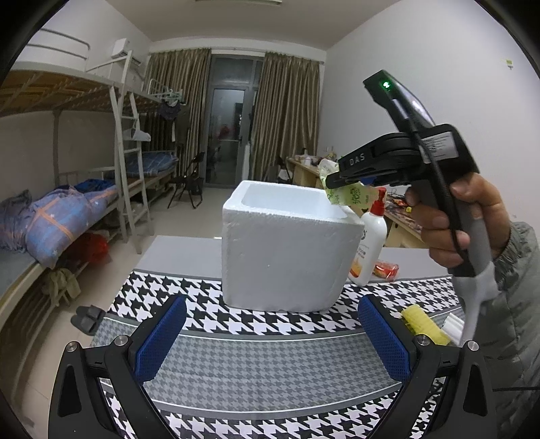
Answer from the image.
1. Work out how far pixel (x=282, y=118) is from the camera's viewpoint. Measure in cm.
330.9
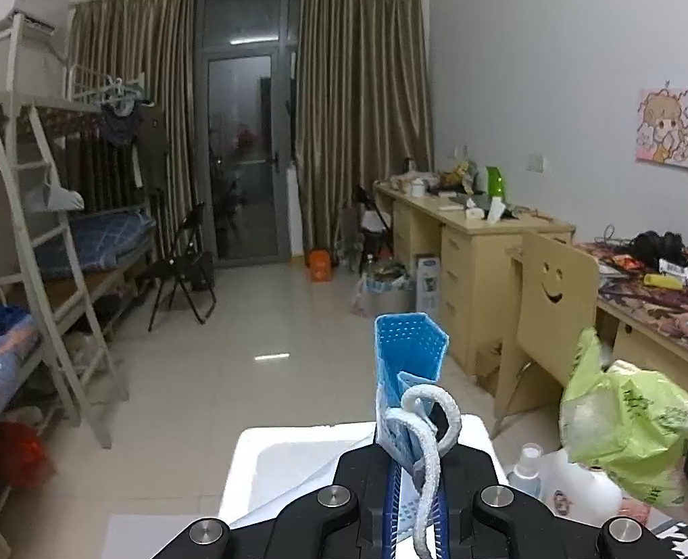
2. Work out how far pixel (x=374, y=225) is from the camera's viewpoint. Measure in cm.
305.7
